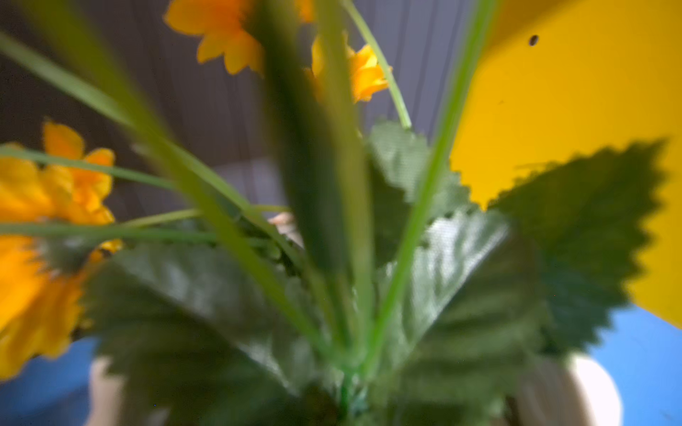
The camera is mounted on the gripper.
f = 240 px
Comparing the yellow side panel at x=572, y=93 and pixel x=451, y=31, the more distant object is pixel x=451, y=31.
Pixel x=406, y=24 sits 312 mm from the camera.
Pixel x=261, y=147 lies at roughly 273 mm from the camera.
